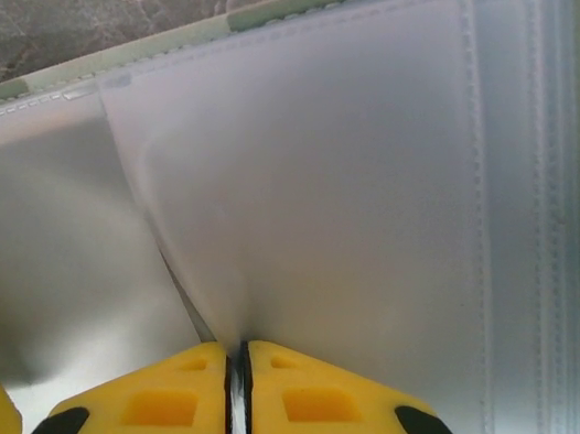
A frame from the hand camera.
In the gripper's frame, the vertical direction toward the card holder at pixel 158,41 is up.
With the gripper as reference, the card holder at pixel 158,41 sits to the left.
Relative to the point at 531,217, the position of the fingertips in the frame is lower.
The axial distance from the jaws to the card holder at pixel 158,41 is 11 mm.
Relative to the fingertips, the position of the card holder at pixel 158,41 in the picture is higher.
